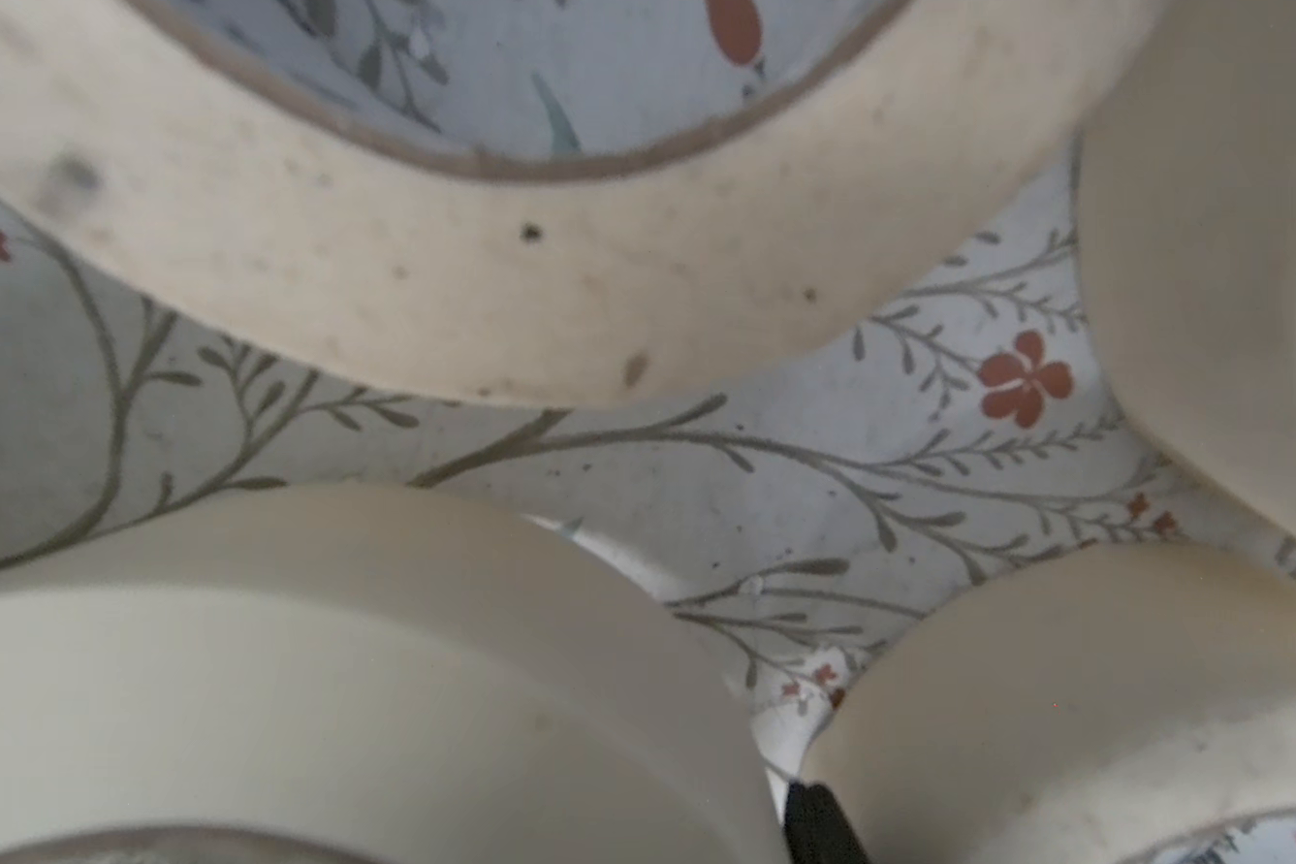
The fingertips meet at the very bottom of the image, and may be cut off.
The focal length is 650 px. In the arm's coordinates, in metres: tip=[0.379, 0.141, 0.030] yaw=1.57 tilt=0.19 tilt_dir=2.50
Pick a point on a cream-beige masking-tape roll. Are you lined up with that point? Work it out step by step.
Cream-beige masking-tape roll: pixel (1196, 819)
Spot straight below the gripper: (702, 713)
Offset right in the image ≈ 0.062 m
Offset up in the image ≈ 0.009 m, ignoring height (the point only appears below the landing spot because of the viewpoint)
Image right, in the arm's axes = (cos(yaw), sin(yaw)) = (cos(1.57), sin(1.57)) = (0.001, 1.000)
Image up, in the arm's axes = (-sin(yaw), cos(yaw)) = (-1.000, 0.001)
Move = offset right × image right + offset up × image up = 0.062 × (0.001, 1.000) + 0.009 × (-1.000, 0.001) = (-0.009, 0.062) m
Goal = tip + move = (0.379, 0.141) + (-0.009, 0.062) = (0.370, 0.203) m
Length of the move = √((-0.009)² + 0.062²) = 0.063 m
Lined up (within 0.02 m)? 0.063 ≥ 0.02, so no
